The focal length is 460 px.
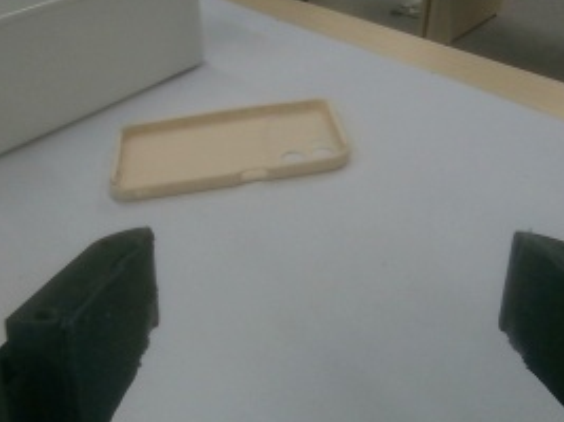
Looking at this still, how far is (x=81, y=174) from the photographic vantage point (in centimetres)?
33.6

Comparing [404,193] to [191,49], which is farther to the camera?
[191,49]

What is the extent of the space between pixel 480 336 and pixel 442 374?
0.097 ft

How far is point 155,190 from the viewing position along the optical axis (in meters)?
0.308

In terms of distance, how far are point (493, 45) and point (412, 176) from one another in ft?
6.323

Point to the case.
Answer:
[229,148]

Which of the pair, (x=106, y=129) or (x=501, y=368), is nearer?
(x=501, y=368)

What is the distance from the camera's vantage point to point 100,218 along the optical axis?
0.987 ft

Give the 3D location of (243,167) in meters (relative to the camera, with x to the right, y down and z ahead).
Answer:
(-0.027, -0.031, 0.327)

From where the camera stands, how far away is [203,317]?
0.792 ft

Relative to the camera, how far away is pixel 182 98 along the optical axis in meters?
0.403

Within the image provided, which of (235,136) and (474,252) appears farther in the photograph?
(235,136)

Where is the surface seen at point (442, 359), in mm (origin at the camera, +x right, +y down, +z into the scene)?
(76, 70, 214)

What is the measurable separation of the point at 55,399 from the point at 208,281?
194mm

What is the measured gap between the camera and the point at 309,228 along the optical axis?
0.282 m

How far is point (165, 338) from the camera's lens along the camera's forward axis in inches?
9.19

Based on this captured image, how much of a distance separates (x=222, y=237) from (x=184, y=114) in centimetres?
14.7

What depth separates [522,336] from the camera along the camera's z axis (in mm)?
92
